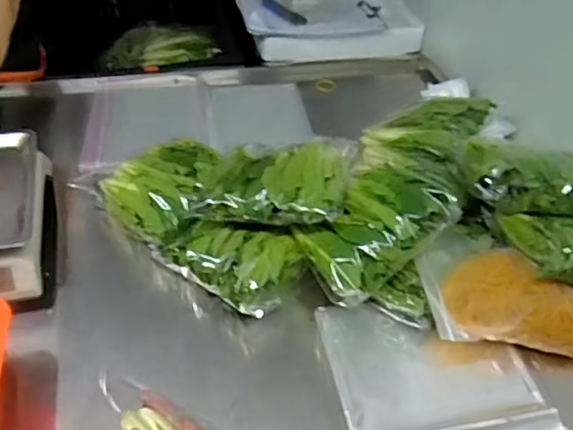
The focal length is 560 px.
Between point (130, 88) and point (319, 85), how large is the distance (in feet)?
1.288

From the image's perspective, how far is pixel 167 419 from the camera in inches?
21.61

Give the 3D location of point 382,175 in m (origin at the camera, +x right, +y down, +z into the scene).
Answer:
(0.131, -0.054, 0.773)

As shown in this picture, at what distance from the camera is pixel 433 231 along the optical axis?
0.720m

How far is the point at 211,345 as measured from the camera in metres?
0.719

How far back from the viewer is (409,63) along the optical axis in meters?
1.300

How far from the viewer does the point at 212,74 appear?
1.184m

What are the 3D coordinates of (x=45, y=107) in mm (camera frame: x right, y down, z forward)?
(-535, -237, 1244)

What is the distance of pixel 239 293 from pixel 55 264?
1.086 feet

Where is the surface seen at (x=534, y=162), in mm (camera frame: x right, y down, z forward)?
(338, -71, 779)

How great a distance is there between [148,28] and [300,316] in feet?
3.132

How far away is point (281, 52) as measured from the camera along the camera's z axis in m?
1.254

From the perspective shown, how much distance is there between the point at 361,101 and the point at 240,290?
72.1cm

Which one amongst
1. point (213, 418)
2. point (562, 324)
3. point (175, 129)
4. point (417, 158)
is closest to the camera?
point (213, 418)

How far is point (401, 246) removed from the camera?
2.275 feet

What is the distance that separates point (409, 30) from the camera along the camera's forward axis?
1.288m

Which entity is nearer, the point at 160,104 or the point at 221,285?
the point at 221,285

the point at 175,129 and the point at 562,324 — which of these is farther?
the point at 175,129

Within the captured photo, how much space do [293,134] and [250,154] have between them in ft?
0.937

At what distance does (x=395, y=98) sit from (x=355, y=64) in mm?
118

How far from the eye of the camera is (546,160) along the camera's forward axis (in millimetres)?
781

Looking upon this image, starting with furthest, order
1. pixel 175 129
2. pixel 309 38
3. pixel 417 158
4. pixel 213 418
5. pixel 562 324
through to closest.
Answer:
pixel 309 38 → pixel 175 129 → pixel 417 158 → pixel 562 324 → pixel 213 418

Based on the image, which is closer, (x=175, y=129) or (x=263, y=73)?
(x=175, y=129)
